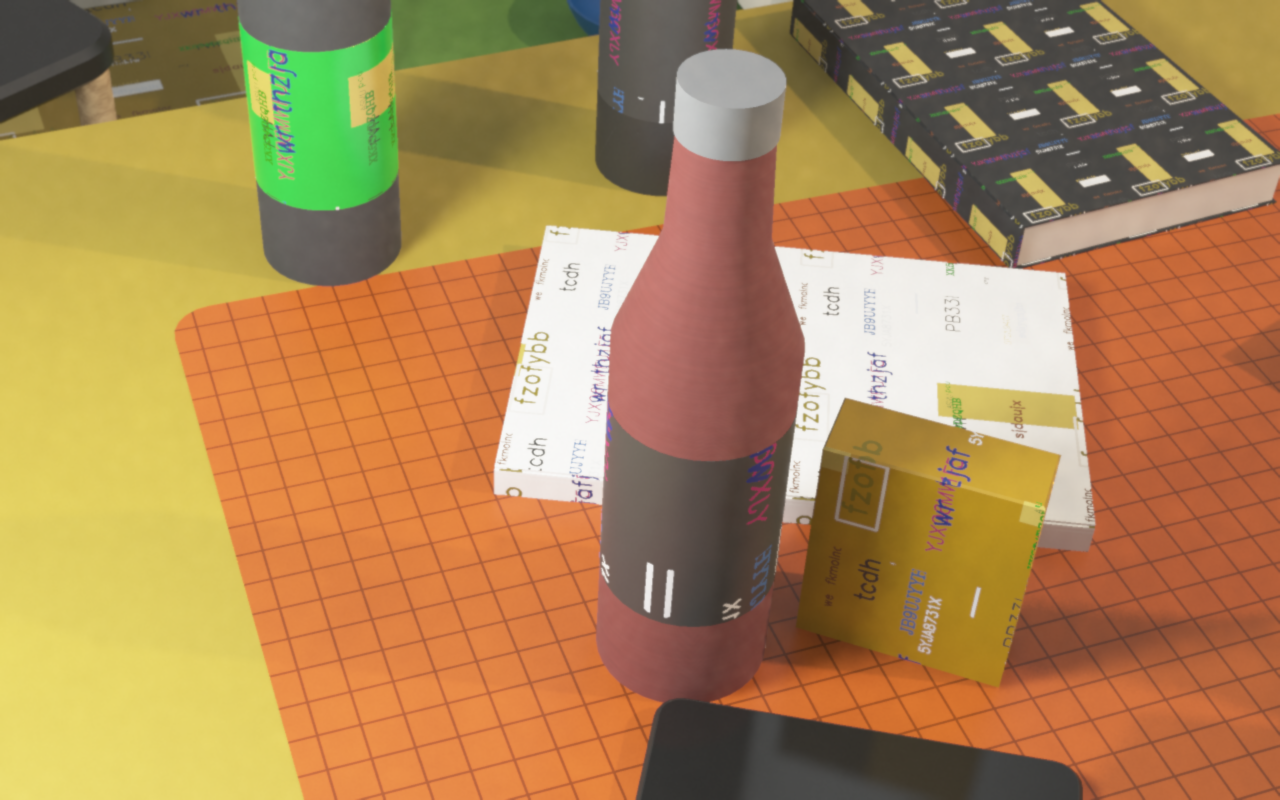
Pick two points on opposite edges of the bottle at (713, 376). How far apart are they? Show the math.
Actual size ≈ 5.8 cm
Edge pixels: (608, 371), (800, 381)
Size in the image = sqrt((800 - 608)^2 + (381 - 371)^2) = 192 px
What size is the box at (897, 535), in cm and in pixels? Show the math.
Actual size ≈ 7.4 cm
Edge pixels: (813, 513), (1030, 571)
Size in the image = sqrt((1030 - 813)^2 + (571 - 513)^2) = 225 px
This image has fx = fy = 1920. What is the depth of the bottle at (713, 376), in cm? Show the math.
Distance = focal length * actual size / size in the image = 1920 * 5.8 / 192 = 58.0 cm
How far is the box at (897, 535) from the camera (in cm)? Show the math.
Distance = focal length * actual size / size in the image = 1920 * 7.4 / 225 = 63.1 cm
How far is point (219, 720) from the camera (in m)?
0.642
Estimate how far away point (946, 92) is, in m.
0.909
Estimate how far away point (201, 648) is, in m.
0.665
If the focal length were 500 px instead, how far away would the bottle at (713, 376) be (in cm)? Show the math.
Distance = focal length * actual size / size in the image = 500 * 5.8 / 192 = 15.1 cm
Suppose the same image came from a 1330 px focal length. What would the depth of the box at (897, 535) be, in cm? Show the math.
Distance = focal length * actual size / size in the image = 1330 * 7.4 / 225 = 43.7 cm
